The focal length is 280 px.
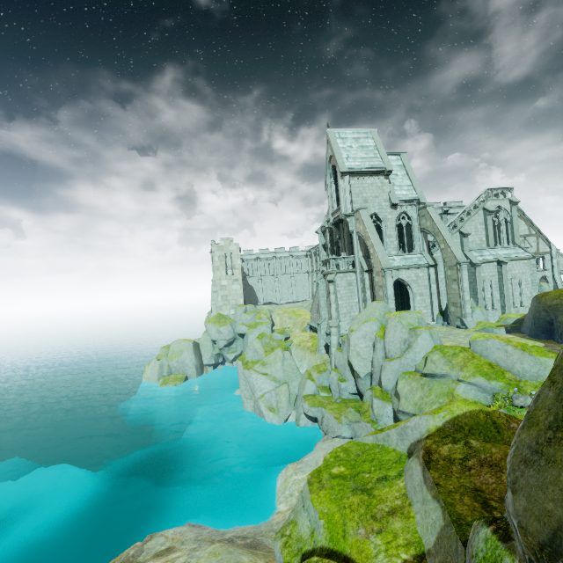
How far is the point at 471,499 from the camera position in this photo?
3828 mm

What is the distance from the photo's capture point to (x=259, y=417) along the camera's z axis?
2759 cm

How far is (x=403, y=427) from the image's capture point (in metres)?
5.89

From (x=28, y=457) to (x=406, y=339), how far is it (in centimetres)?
5733

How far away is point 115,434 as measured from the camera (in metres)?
40.6

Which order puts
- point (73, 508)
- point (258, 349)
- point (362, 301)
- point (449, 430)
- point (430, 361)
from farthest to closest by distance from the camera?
point (258, 349) > point (362, 301) > point (73, 508) > point (430, 361) > point (449, 430)

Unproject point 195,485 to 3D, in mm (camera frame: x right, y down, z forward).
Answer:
(-6708, 15927, 22016)

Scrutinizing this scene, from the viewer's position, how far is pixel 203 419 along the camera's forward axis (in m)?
30.2

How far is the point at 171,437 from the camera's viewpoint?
3212 centimetres

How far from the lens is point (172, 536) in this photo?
13398mm

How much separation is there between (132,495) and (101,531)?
2.93 m

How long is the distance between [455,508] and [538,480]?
2030 millimetres

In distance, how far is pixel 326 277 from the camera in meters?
29.5

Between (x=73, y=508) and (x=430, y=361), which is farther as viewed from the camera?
(x=73, y=508)

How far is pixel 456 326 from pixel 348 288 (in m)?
9.85

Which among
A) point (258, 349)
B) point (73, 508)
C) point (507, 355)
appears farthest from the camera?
point (258, 349)

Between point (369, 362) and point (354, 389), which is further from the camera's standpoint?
point (354, 389)

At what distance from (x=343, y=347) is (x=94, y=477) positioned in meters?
22.5

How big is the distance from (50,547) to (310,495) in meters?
20.5

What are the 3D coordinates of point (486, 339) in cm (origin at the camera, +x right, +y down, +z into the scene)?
(1020, 291, 1398)

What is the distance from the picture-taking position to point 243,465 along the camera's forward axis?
2223cm

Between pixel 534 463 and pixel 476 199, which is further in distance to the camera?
pixel 476 199

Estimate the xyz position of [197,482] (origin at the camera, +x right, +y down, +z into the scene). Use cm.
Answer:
(-675, 1614, 2261)
